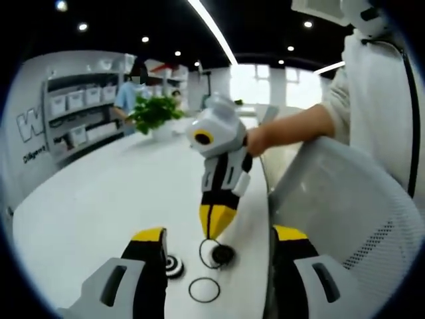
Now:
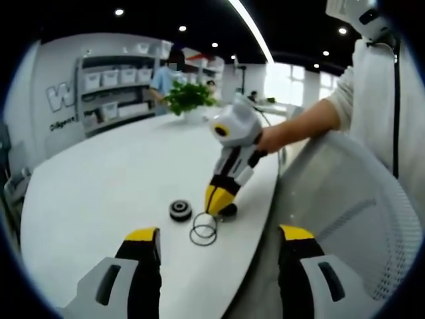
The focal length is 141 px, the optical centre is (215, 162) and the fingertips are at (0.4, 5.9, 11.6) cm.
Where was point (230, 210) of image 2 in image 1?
[227, 256]
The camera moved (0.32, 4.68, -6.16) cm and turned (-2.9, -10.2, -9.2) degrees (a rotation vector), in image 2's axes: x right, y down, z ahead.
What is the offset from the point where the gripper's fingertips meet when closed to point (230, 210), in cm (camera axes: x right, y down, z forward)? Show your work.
Match in image 1: (227, 256)
Lens distortion: too large to triangulate
Estimated depth ≈ 23.9 cm
Right of the camera ≈ 2.6 cm
Down from the camera ≈ 8.4 cm
From the fingertips = (right, down, depth) − fingertips = (2.6, 8.4, 23.9) − (0.4, 5.9, 11.6) = (2.2, 2.5, 12.3) cm
Between the fingers? no
